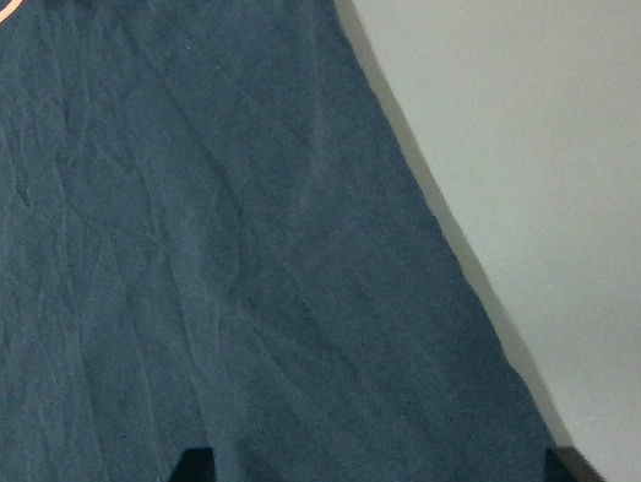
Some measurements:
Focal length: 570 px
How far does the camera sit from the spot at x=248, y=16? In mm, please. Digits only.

286

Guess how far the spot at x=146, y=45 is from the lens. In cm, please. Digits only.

32.2

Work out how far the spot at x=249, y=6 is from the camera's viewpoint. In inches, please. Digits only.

11.3

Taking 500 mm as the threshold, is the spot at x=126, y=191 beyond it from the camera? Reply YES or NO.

NO

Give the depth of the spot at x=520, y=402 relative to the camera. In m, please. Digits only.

0.189

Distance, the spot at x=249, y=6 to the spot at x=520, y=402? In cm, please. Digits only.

22.3

